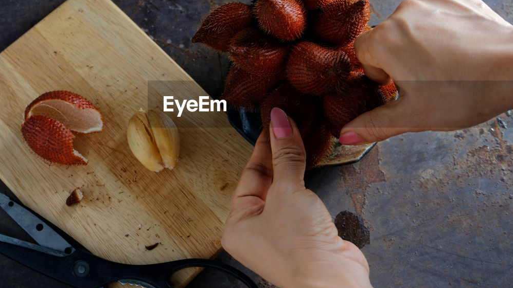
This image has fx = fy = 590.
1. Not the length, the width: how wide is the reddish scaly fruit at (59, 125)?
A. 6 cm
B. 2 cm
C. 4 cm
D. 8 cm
A
